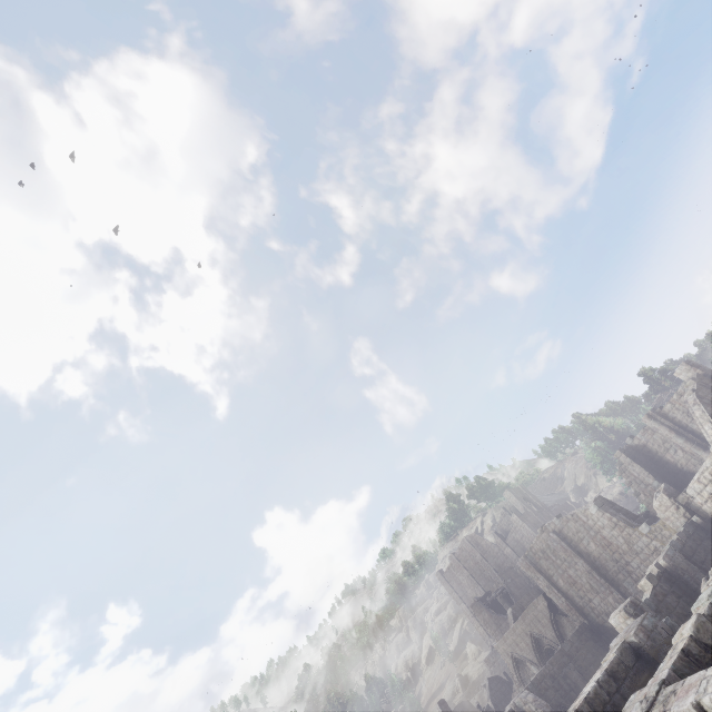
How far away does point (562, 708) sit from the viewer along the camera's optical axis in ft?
81.2

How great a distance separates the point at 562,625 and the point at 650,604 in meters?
19.4

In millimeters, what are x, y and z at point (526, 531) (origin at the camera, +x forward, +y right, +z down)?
(54375, 26083, 26763)

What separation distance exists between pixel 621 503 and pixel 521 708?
6118 cm

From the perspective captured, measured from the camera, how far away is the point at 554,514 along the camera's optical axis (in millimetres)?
60906

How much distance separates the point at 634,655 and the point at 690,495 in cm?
1644

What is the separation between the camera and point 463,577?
61.8 m

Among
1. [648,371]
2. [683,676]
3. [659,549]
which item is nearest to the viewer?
[683,676]

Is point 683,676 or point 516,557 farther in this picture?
point 516,557

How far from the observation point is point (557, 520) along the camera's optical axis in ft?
97.7

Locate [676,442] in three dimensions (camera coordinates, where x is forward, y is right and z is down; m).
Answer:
(29.41, 26.51, 7.12)

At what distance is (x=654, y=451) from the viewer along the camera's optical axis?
31109 mm

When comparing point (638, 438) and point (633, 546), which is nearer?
point (633, 546)

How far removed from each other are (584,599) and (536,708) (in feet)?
33.3

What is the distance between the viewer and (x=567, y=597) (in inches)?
1204

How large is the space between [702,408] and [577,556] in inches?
572

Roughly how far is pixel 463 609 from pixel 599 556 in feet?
143

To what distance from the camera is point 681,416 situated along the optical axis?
1143 inches

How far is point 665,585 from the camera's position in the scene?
18.0 metres

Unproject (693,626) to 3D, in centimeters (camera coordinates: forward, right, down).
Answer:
(787, 746, 599)

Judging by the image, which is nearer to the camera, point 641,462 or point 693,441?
point 693,441

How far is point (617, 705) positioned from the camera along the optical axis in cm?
977

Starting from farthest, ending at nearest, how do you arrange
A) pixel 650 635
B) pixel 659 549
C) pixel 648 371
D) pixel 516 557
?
pixel 648 371, pixel 516 557, pixel 659 549, pixel 650 635
